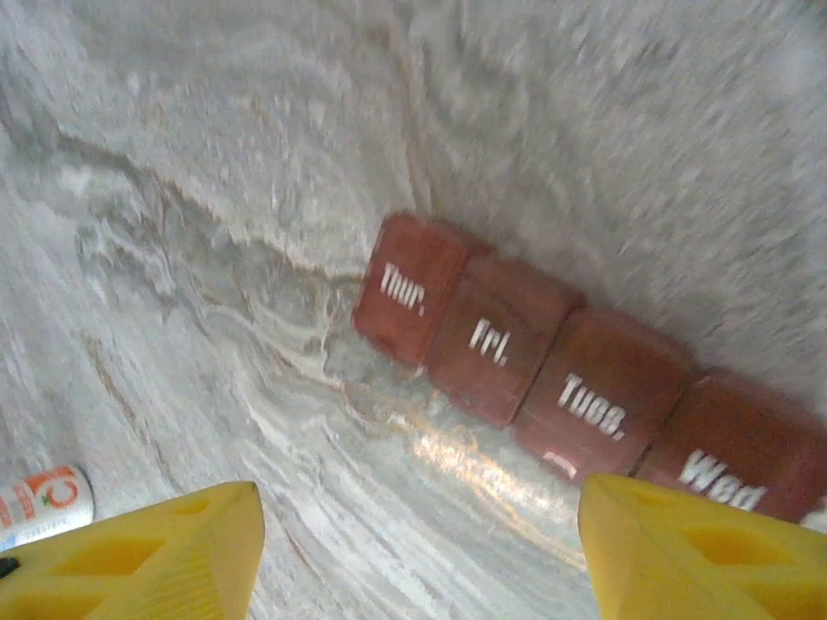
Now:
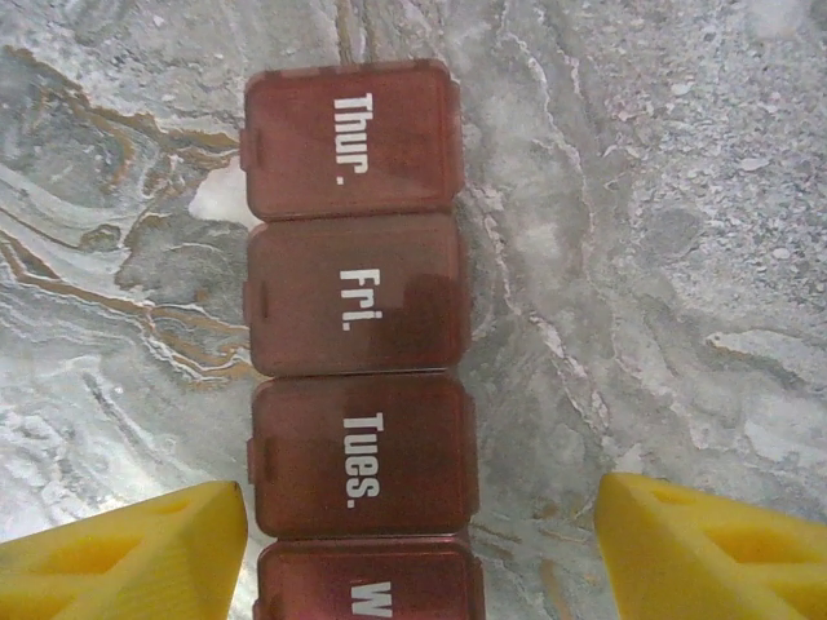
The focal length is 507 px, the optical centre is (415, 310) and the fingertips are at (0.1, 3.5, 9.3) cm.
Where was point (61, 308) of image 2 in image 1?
[303, 387]
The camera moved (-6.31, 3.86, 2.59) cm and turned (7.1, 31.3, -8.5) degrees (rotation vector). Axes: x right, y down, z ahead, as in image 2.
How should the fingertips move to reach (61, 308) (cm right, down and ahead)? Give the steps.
Same point in image 1: (303, 387)
Lens distortion: small
With the camera's turn undone = (303, 387) rotated by (-7.1, -31.3, 8.5) degrees = (-104, 444)
Shift in x = -104 - 61 = -165 px
Pixels from centre = -104 - 415 = -519 px
Depth = (focal length × move right - pixels from centre × move ahead) / shift = (507 × (-6.31) - (-519) × 2.59) / (-165) = (-3199.17 - (-1344.21)) / (-165) = -1854.96 / (-165) = 11.2 cm
Right of the camera = (x - centre x) × depth / focal length = (61 - 415) × 11.2 / 507 = -7.8 cm
Down from the camera = (y - centre y) × depth / focal length = (308 - 310) × 11.2 / 507 = 0.0 cm
Offset = (right, down, depth) - fingertips = (-7.8, 0.0, 11.2) - (0.1, 3.5, 9.3) = (-7.9, -3.5, 1.9) cm
Between the fingers? no
